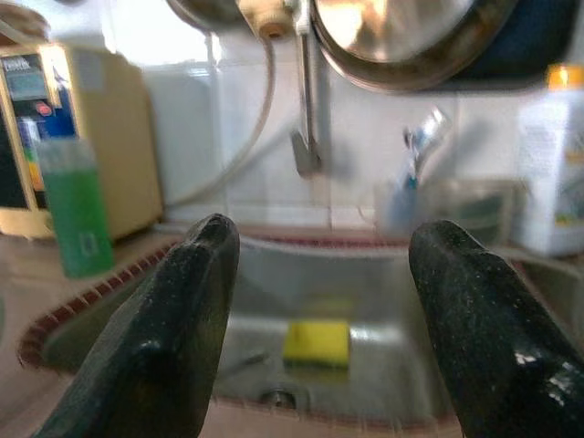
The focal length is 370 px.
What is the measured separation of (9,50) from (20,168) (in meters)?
0.158

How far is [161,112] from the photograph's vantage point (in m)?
0.658

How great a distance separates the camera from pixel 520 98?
52.3cm

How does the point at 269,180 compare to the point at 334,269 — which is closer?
the point at 334,269

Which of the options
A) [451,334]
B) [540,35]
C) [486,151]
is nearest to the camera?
[451,334]

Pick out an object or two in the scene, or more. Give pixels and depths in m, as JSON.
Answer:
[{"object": "sponge", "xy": [315, 342], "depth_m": 0.540}, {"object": "sink", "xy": [274, 351], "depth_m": 0.562}]

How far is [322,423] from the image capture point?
0.762 feet

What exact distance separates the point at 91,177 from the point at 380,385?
1.480 feet

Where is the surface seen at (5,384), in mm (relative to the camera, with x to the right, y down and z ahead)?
(-218, 131, 279)

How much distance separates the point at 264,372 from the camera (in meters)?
0.524

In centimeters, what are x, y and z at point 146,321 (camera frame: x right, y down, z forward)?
(-2.3, 1.7, 5.9)

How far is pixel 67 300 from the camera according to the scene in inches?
16.13

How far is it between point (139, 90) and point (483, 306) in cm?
65.6

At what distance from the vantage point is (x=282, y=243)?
22.46 inches

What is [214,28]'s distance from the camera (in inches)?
22.51

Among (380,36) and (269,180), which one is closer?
(380,36)

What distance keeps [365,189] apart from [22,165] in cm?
51.7

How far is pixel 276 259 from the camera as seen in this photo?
571mm
